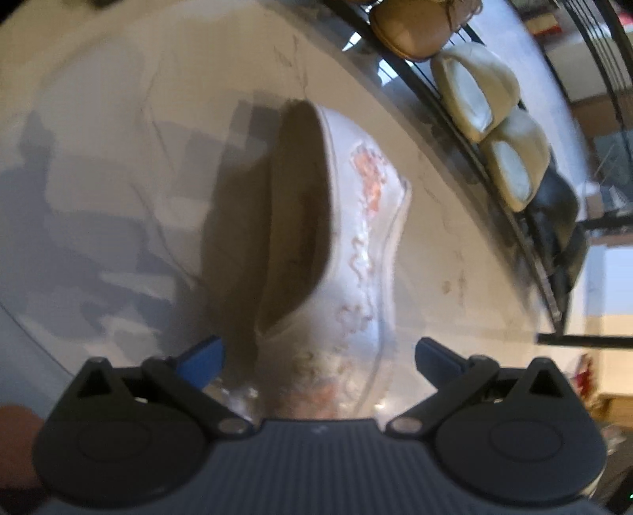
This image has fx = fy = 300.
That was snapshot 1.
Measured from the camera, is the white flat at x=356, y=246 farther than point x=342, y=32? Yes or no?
No.
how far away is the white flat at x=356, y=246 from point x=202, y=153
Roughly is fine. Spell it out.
Thirteen centimetres.
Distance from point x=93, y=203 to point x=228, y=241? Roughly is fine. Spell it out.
Ten centimetres.
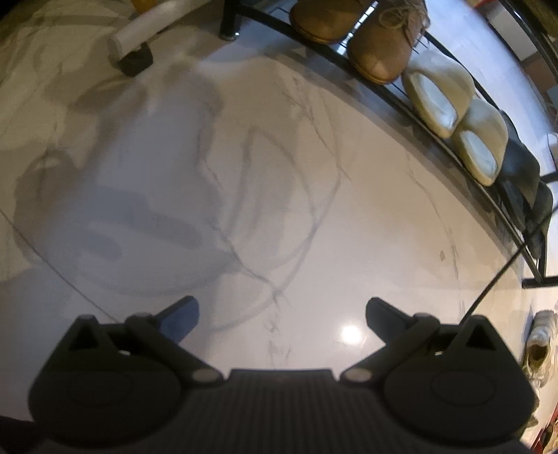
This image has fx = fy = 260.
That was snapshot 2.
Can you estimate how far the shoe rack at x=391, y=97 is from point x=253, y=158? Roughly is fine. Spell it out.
Eighteen centimetres.
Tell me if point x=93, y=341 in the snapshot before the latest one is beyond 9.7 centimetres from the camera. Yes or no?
Yes.
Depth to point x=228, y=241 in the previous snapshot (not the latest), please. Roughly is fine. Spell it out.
Nineteen centimetres.
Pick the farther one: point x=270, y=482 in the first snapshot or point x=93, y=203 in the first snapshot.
Point x=93, y=203 in the first snapshot.
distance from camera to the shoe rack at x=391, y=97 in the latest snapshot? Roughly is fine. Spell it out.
Twenty-six centimetres.
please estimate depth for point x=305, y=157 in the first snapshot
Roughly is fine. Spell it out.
Seventeen centimetres.
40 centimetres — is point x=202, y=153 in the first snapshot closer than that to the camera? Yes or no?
Yes.
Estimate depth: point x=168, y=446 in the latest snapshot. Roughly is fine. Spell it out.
Three centimetres.
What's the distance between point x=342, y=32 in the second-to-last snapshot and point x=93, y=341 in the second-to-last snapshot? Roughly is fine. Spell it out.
Thirty-seven centimetres.
